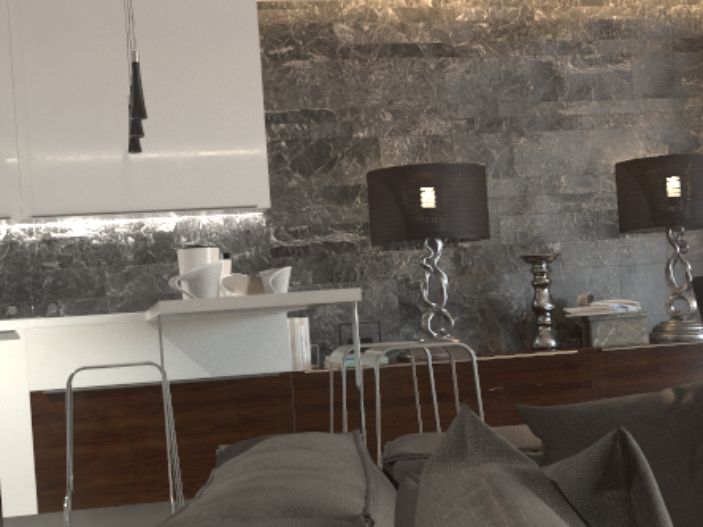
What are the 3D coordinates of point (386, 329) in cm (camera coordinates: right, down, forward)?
(18, 34, 720)

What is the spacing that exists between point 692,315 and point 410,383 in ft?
5.37

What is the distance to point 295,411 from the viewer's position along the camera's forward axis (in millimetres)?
6389

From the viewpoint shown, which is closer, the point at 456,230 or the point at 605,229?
the point at 456,230

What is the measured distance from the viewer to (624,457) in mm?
1076

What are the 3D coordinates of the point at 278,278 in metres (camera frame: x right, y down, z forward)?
(-0.25, 0.05, 5.00)

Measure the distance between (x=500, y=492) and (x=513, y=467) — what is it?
2.9 inches

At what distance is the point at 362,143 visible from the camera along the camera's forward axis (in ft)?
23.7

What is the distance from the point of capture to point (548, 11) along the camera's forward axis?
743cm

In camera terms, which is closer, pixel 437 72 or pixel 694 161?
pixel 694 161

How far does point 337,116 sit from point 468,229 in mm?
1010

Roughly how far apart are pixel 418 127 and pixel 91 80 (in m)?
1.67

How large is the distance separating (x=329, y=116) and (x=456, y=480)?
246 inches

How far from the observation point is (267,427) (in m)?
6.37

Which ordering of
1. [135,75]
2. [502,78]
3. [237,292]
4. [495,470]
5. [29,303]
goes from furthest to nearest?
[502,78] > [29,303] > [237,292] > [135,75] > [495,470]

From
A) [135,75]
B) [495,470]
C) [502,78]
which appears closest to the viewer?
[495,470]

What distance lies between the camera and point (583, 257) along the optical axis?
7.39 metres

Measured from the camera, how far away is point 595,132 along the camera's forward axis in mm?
7442

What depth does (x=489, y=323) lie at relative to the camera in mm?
7289

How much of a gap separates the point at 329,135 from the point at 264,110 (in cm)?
35

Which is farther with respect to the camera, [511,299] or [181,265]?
[511,299]

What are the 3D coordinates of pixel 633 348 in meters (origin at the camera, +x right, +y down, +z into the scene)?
(1.37, 0.41, 6.68)

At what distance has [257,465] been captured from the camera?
82.5 inches
